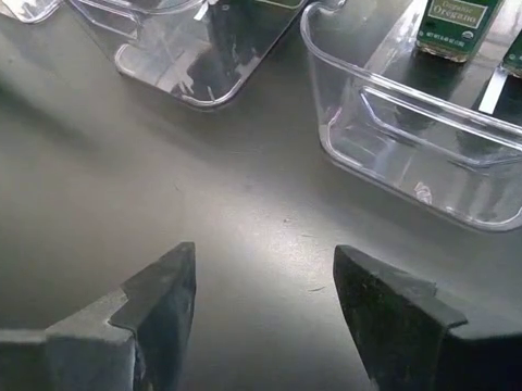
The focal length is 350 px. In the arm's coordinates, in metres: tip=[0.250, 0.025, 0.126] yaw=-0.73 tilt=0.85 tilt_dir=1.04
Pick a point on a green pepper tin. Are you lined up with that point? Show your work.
Green pepper tin: pixel (457, 21)
Spot straight below the gripper: (296, 317)
Error right in the picture ≈ 0.133 m
Error up in the picture ≈ 0.194 m
Picture right, in the arm's axes = (cos(yaw), sin(yaw)) = (cos(-0.73), sin(-0.73)) = (0.745, -0.667)
Picture up, in the arm's axes = (-sin(yaw), cos(yaw)) = (0.667, 0.745)
Move = error right × picture right + error up × picture up = 0.133 × (0.745, -0.667) + 0.194 × (0.667, 0.745) = (0.228, 0.056) m
New position = tip + move = (0.250, 0.025) + (0.228, 0.056) = (0.478, 0.081) m
Distance to move = √(0.228² + 0.056²) = 0.235 m
Lined up (within 0.02 m)? 0.235 ≥ 0.02, so no
